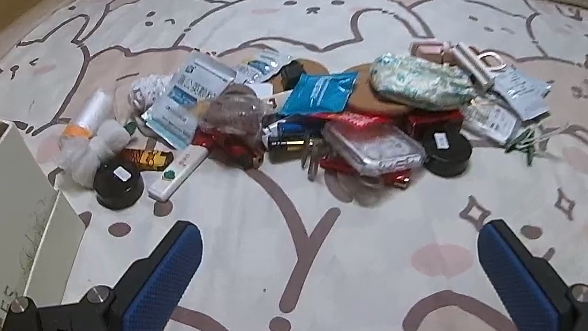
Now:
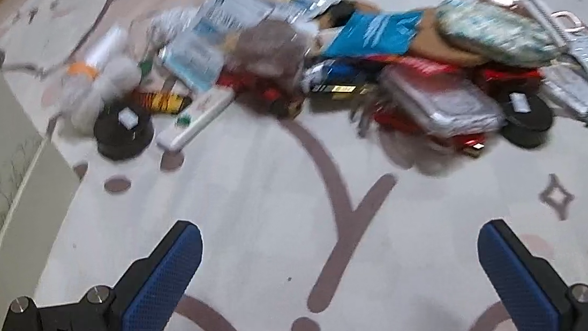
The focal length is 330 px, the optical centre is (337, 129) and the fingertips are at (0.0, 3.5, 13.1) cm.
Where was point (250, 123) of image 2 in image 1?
[223, 174]
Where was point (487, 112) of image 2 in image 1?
[410, 152]
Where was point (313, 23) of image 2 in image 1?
[268, 84]
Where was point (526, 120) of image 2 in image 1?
[445, 155]
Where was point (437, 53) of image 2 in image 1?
[369, 107]
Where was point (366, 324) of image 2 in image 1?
[324, 319]
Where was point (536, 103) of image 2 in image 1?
[456, 139]
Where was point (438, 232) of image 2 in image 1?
[374, 248]
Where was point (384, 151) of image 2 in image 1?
[329, 190]
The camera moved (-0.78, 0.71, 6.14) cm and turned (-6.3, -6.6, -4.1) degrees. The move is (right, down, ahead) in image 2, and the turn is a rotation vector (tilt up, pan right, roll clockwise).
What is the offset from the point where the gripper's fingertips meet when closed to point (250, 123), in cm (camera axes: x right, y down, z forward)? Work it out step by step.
In image 1: (223, 174)
Lens distortion: too large to triangulate
Depth by eye ≈ 23.4 cm
Right of the camera = (x − centre x) × depth ÷ focal length = (250 − 337) × 23.4 ÷ 330 = -6.2 cm
Down from the camera = (y − centre y) × depth ÷ focal length = (123 − 129) × 23.4 ÷ 330 = -0.4 cm
From the fingertips = (right, down, depth) − fingertips = (-6.2, -0.4, 23.4) − (0.0, 3.5, 13.1) = (-6.2, -3.9, 10.3) cm
If I closed now, would that point be between the fingertips? no
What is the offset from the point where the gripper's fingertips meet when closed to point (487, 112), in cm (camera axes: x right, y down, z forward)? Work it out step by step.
In image 1: (410, 152)
Lens distortion: too large to triangulate
Depth by eye ≈ 20.5 cm
Right of the camera ≈ 10.0 cm
Down from the camera ≈ -1.1 cm
From the fingertips = (right, down, depth) − fingertips = (10.0, -1.1, 20.5) − (0.0, 3.5, 13.1) = (10.0, -4.6, 7.4) cm
If I closed now, would that point be between the fingertips? no
